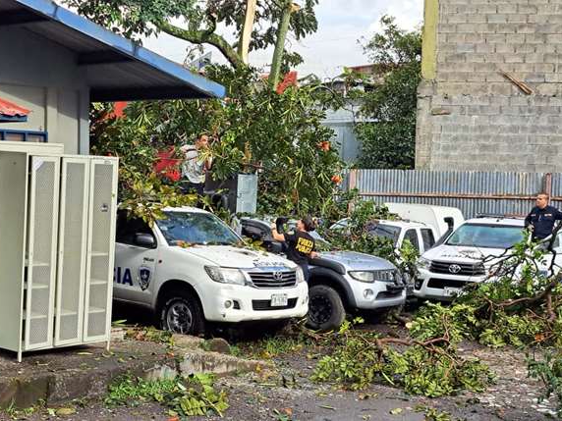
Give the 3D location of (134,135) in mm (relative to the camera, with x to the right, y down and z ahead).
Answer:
(-2112, -1074, 13375)

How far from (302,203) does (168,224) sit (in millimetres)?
4225

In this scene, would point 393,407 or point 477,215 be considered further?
point 477,215

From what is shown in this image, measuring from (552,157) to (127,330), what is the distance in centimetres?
1329

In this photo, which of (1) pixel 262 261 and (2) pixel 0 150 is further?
(1) pixel 262 261

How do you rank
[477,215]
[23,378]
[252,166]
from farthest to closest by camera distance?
[477,215] > [252,166] > [23,378]

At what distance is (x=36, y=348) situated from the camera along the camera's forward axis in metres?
8.88

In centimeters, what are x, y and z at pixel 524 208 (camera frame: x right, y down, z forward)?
(525, -4, 1993)

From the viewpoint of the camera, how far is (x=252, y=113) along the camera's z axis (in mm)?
16339

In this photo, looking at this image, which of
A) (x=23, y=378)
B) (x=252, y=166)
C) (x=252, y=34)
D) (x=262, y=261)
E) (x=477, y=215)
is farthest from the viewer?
(x=252, y=34)

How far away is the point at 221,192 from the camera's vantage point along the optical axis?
50.8 feet

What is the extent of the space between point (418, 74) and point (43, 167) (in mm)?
20014

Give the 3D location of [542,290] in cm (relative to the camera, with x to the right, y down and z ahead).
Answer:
(350, 108, 1234)

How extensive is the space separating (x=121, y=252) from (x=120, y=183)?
948 mm

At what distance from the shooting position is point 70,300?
916cm

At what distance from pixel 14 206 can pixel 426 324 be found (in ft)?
15.5

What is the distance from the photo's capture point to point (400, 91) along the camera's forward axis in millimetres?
27458

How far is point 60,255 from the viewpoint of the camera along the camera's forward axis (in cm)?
898

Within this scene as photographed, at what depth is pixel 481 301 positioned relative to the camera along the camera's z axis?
41.7 ft

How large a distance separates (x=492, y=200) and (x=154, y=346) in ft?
39.0

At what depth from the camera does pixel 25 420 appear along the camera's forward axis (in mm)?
7777

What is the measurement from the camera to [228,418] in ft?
27.2

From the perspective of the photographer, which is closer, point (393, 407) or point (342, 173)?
point (393, 407)
